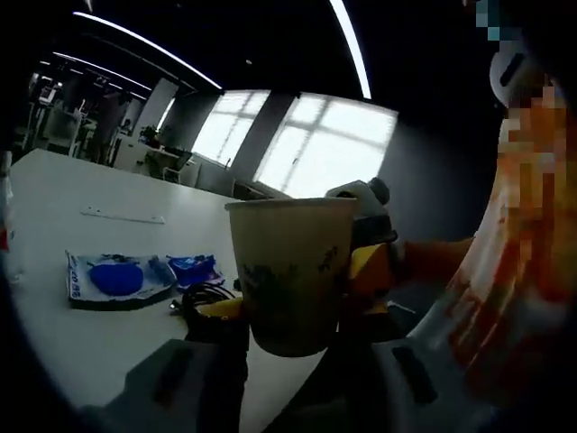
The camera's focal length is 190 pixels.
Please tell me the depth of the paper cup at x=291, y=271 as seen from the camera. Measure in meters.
0.07
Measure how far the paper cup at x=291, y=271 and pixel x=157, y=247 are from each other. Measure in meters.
0.45
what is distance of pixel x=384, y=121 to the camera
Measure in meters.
2.24
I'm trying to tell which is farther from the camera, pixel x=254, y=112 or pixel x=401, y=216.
pixel x=254, y=112
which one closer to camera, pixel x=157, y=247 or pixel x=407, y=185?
pixel x=157, y=247
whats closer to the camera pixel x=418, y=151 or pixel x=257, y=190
pixel x=418, y=151
